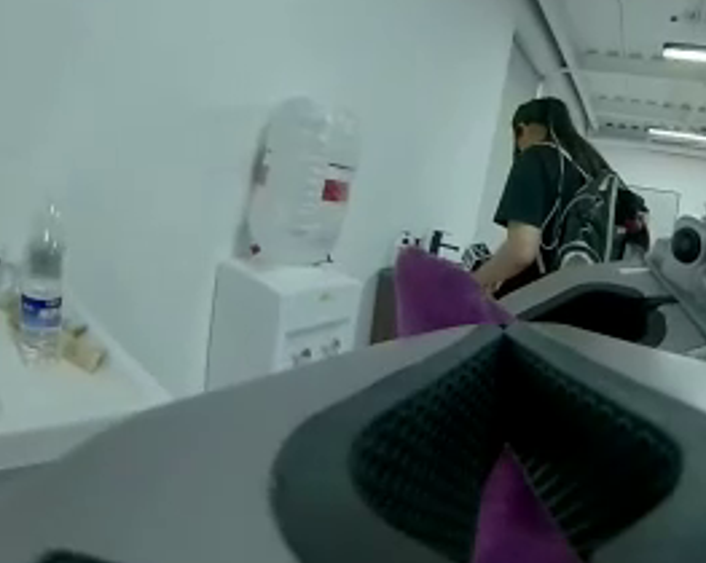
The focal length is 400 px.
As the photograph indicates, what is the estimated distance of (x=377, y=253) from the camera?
184.5 cm

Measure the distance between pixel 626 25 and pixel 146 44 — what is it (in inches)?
137.77

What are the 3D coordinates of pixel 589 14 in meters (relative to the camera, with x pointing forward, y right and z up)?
(2.422, 1.867, 2.144)

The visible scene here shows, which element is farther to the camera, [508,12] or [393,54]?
[508,12]

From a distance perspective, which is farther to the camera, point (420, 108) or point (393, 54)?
point (420, 108)

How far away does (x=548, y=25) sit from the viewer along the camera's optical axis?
2.63 meters

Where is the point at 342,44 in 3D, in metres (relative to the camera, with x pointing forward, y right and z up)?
(1.262, -0.081, 0.790)

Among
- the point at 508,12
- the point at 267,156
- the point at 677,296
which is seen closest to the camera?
the point at 677,296

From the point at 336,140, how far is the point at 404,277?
102.0cm

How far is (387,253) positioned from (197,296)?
91.6cm

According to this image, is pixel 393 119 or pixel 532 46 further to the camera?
pixel 532 46

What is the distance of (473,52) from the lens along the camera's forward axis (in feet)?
6.44

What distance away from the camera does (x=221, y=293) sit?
1227 millimetres

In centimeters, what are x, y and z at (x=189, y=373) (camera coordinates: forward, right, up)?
(128.2, -47.4, -27.9)

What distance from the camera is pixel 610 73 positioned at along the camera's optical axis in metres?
3.16

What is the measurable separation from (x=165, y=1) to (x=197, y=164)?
0.41 metres

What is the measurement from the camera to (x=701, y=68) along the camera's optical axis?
8.104ft

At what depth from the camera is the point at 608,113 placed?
3.83 m

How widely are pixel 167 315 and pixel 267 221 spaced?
369 mm

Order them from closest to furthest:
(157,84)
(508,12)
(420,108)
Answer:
(157,84) < (420,108) < (508,12)

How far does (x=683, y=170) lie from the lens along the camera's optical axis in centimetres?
363.1

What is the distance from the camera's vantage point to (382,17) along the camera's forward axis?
4.407ft

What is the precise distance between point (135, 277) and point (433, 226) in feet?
4.94
